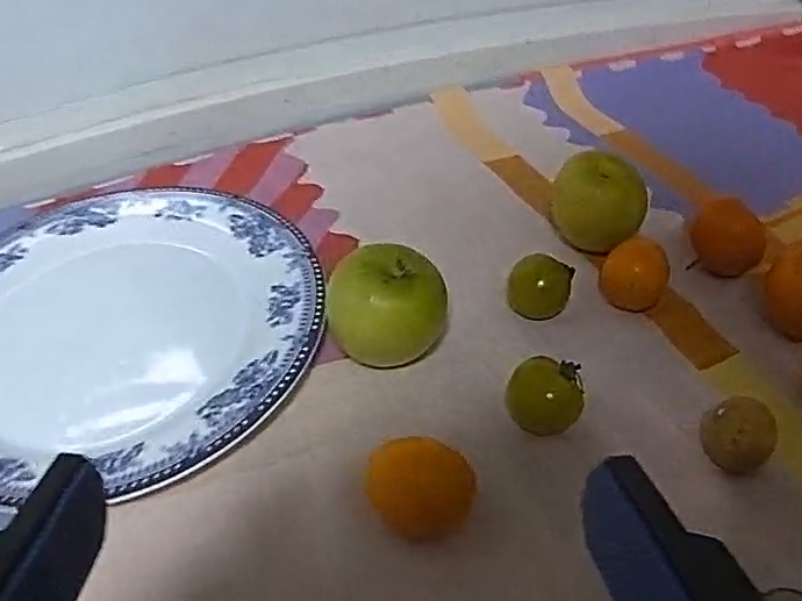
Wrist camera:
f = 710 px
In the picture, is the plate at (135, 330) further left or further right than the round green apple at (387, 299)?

left

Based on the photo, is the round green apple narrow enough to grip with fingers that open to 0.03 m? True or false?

false

